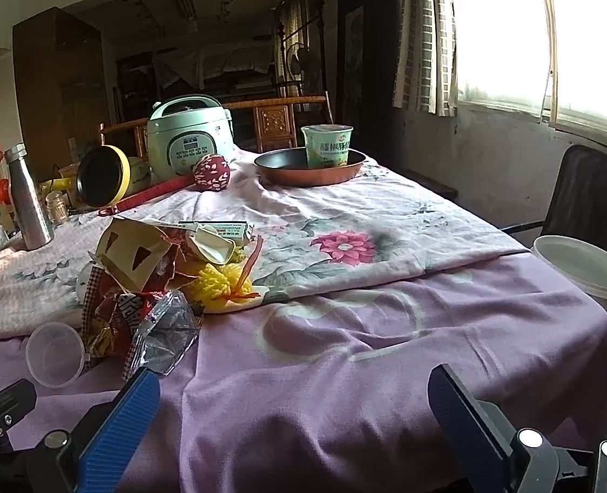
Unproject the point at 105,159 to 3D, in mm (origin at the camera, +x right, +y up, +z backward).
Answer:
(-469, 219, -674)

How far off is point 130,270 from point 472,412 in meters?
0.275

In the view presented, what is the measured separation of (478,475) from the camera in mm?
65

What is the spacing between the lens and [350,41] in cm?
194.9

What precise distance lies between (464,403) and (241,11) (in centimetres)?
493.0

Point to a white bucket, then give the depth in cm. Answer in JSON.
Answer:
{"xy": [582, 270], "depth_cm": 53.7}

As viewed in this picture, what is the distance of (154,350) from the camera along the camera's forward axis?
0.843ft

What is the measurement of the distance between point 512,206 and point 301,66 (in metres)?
2.205

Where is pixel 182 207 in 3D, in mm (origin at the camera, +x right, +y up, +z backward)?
(-213, 72, -561)

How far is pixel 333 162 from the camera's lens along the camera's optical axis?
26.91 inches

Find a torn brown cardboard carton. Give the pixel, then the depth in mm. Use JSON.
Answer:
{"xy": [135, 245], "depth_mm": 277}

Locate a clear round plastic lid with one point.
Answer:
[54,353]

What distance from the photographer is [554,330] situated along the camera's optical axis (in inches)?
9.37

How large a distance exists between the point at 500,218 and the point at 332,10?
6.474ft

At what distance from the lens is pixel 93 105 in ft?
8.257

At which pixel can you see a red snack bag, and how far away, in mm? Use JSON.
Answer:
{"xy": [115, 322], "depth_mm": 234}

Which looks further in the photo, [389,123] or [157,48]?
[157,48]

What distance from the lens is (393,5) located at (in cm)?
142.0

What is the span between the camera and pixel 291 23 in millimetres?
3207

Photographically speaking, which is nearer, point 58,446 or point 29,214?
point 58,446

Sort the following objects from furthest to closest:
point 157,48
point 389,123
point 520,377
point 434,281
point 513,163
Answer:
point 157,48, point 389,123, point 513,163, point 434,281, point 520,377
